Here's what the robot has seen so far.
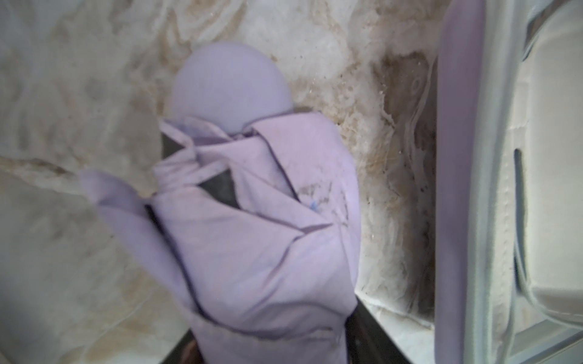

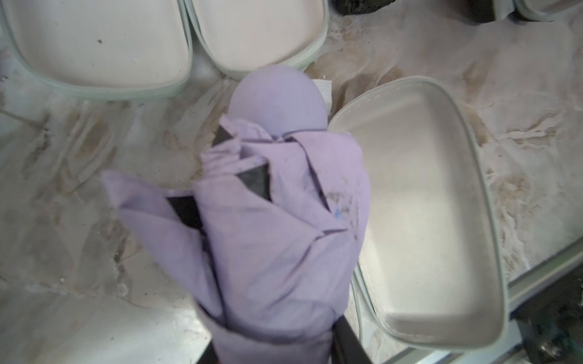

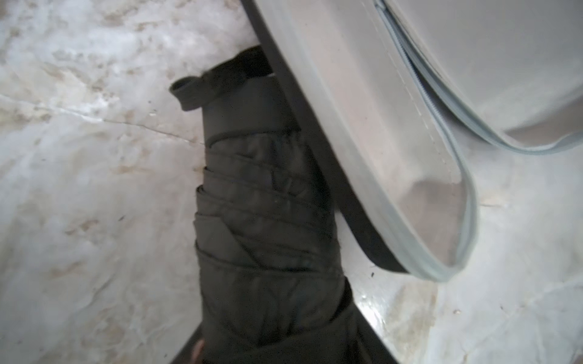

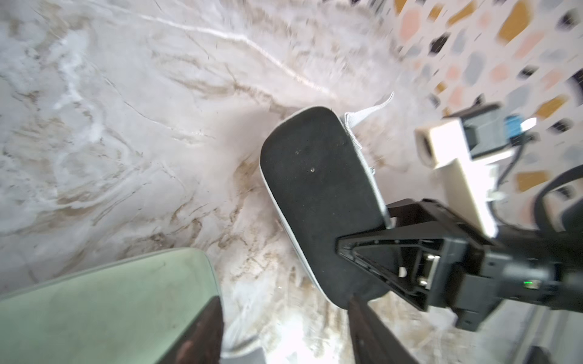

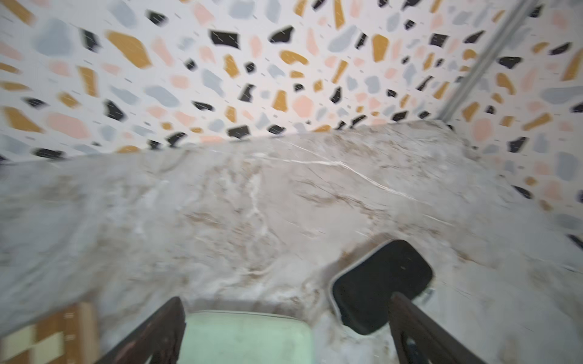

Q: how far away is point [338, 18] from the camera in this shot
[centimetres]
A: 40.3
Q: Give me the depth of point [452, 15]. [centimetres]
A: 45.8
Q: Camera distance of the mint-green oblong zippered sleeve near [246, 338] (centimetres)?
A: 25.3
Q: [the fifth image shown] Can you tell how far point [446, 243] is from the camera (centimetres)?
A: 40.2
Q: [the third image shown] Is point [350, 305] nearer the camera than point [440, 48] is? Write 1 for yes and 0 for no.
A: 1
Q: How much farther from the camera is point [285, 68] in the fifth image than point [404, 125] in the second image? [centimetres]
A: 29.6
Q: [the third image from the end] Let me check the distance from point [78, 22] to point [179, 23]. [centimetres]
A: 5.3
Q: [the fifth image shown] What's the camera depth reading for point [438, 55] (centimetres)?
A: 52.5
